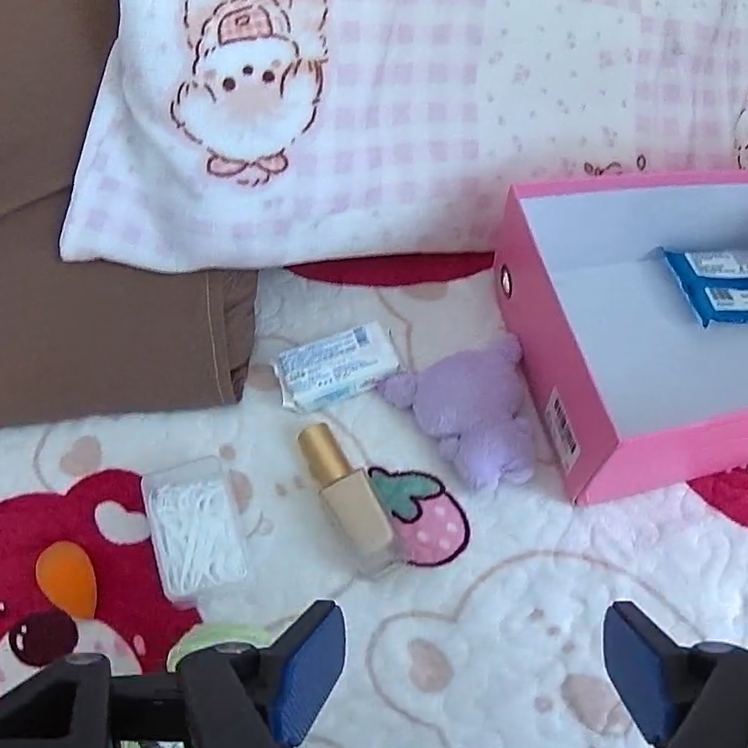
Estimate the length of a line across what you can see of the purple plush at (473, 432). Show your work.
Actual size ≈ 9.6 cm
Edge pixels: (445, 358), (494, 487)
Size in pixels = √((494 - 445)² + (487 - 358)²) = 138 px
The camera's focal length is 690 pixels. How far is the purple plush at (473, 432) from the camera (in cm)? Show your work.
Depth = focal length × actual size / size in pixels = 690 × 9.6 / 138 = 48.0 cm
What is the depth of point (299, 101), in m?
0.374
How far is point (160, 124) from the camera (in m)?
0.352
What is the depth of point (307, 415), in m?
0.478
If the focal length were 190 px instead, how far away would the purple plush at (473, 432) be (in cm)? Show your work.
Depth = focal length × actual size / size in pixels = 190 × 9.6 / 138 = 13.2 cm
